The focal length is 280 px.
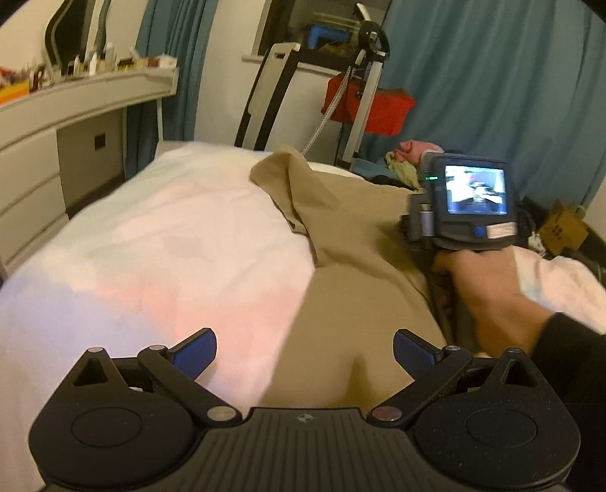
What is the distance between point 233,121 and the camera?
159.5 cm

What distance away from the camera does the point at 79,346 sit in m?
0.159

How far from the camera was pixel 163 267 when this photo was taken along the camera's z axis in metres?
0.244

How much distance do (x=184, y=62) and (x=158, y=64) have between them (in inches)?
7.94

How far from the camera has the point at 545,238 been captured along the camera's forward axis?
123.1 cm

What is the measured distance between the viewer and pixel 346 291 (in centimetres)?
28.2

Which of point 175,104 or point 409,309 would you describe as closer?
point 409,309

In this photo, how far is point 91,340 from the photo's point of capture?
16.7 centimetres

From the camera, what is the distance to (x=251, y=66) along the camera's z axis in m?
1.373

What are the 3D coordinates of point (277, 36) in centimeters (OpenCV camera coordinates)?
(-18.2, -140.5, 131.0)

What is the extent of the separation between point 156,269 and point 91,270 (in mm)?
67

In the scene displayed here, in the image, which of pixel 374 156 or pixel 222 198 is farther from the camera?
pixel 374 156

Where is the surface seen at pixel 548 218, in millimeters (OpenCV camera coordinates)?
(1528, -296, 1291)

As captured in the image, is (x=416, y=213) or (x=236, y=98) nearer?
(x=416, y=213)

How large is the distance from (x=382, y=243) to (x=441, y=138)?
4.516 feet

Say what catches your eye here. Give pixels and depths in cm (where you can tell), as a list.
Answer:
- white dresser (56, 125)
- red cloth (391, 112): 100.9 cm
- white bed (162, 242): 26.4 cm
- beige garment (348, 242): 32.4 cm

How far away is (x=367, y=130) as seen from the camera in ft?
3.583

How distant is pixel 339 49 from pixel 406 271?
1612 mm
